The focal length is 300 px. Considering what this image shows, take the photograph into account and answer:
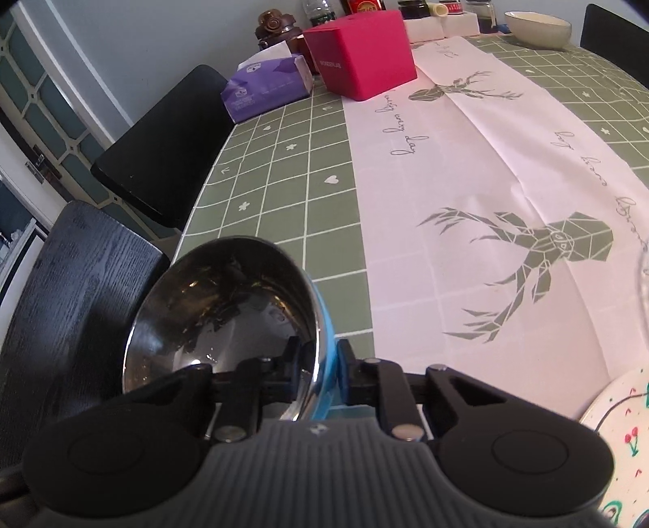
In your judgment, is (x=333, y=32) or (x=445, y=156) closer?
(x=445, y=156)

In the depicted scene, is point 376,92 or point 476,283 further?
point 376,92

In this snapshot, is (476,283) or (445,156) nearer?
(476,283)

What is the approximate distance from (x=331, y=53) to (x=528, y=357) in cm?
43.1

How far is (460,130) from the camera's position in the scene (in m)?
0.27

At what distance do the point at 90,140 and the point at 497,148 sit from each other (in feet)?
4.54

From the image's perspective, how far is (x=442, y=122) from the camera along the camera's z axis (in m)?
0.29

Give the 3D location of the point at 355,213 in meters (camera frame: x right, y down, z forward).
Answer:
(0.030, -0.050, 0.252)

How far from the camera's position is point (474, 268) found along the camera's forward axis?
0.18 metres

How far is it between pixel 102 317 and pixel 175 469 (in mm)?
293

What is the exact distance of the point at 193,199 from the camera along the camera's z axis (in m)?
0.42

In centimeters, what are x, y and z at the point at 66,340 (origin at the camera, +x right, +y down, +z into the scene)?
(-24.9, 6.6, 21.7)

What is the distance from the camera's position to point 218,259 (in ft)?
0.49

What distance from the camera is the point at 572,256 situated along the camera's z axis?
157 millimetres

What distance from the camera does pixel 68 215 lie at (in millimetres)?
247

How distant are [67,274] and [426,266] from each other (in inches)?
13.32

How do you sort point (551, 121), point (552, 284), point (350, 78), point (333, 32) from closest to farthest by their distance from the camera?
point (552, 284) → point (551, 121) → point (333, 32) → point (350, 78)

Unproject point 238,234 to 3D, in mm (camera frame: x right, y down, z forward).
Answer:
(-81, -39, 294)

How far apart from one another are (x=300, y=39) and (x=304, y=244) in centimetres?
47.5

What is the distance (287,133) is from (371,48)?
0.17 meters

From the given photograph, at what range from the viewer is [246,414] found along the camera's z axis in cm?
6.3

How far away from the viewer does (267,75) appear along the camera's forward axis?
0.43m

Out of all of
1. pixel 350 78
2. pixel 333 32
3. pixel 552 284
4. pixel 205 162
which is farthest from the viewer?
pixel 205 162
